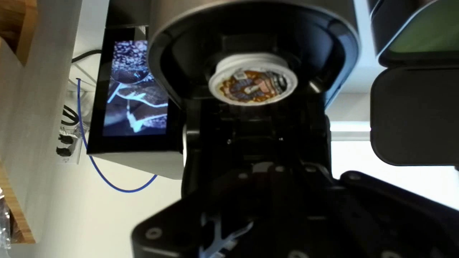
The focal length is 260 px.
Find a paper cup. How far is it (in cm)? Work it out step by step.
Pixel: (254, 81)
Opposite edges: (209, 82), (297, 77)
Size in the image = sqrt((297 - 209)^2 + (82 - 77)^2) = 88 px
Real size: about 4.8 cm
Distance = focal length * real size / size in the image = 260 * 4.8 / 88 = 14.2 cm
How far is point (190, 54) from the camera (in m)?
0.144
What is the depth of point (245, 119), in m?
0.201
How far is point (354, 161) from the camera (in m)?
0.890
